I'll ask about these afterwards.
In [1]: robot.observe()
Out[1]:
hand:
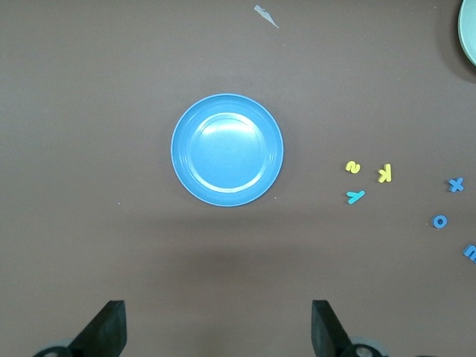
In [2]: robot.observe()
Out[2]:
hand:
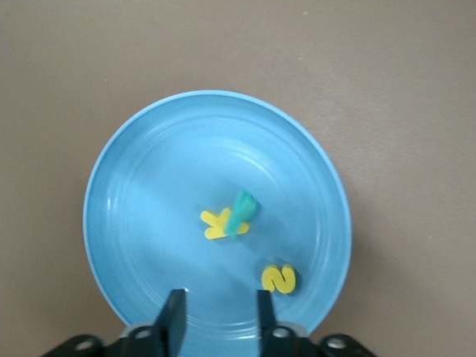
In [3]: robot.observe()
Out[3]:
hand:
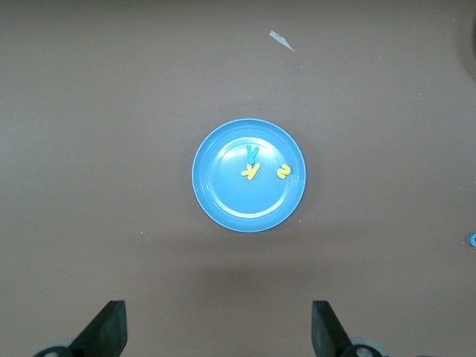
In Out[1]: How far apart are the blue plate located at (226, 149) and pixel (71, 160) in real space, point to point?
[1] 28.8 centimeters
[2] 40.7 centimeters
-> 1
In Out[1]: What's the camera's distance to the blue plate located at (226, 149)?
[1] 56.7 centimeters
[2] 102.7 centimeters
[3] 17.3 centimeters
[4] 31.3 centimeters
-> 1
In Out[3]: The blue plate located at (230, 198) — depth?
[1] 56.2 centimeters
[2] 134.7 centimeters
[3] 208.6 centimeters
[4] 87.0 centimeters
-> 1
